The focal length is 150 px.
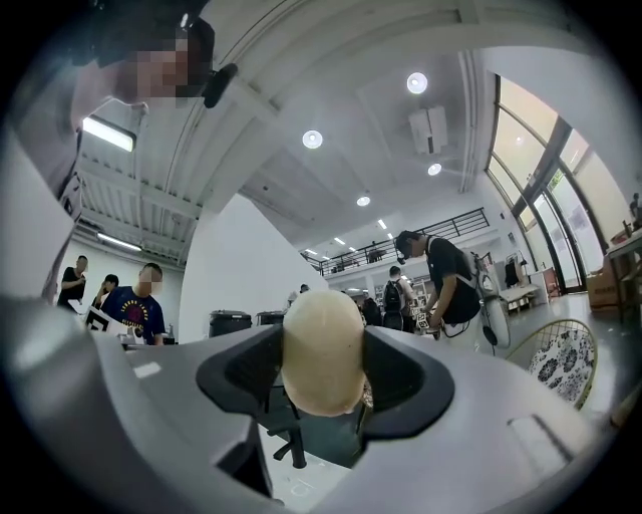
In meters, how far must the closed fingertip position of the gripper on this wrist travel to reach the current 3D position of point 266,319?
2.661

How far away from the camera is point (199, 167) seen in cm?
134.8

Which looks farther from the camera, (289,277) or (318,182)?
(318,182)

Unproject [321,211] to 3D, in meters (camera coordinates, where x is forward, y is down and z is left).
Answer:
(7.028, -2.009, 0.151)

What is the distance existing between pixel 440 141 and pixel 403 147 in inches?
46.36

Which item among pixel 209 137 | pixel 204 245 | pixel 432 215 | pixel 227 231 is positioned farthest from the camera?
pixel 432 215

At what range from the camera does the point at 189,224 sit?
7.364 feet

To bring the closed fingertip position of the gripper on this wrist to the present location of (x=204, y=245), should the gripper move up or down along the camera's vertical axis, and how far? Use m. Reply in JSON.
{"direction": "up", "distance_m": 0.158}

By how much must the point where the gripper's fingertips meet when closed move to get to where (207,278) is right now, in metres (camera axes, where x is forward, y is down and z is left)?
(1.525, 0.266, 1.490)

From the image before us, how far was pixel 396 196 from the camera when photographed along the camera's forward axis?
5.837 meters

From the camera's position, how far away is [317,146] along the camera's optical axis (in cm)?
336.2

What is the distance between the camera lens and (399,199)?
5941 mm

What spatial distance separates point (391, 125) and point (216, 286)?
222.40 inches

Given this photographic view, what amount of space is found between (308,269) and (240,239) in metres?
2.184

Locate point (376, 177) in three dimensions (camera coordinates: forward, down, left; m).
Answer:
(5.153, -2.861, -1.946)

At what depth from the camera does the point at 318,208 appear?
6.850 metres

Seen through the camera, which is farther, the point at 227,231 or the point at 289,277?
the point at 289,277

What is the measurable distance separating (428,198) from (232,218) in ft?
23.583

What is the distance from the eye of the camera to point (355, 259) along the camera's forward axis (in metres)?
7.005

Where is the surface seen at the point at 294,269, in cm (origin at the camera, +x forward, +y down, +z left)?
(388.8, 41.8, 79.1)

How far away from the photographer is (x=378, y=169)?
190.39 inches

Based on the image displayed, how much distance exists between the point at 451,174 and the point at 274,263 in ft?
22.500

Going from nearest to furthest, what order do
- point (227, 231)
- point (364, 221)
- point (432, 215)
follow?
point (227, 231)
point (432, 215)
point (364, 221)

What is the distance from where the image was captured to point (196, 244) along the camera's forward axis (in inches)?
62.88

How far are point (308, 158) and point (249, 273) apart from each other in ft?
13.594

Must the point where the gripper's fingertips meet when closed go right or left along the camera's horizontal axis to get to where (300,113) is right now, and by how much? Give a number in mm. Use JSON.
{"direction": "left", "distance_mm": 174}
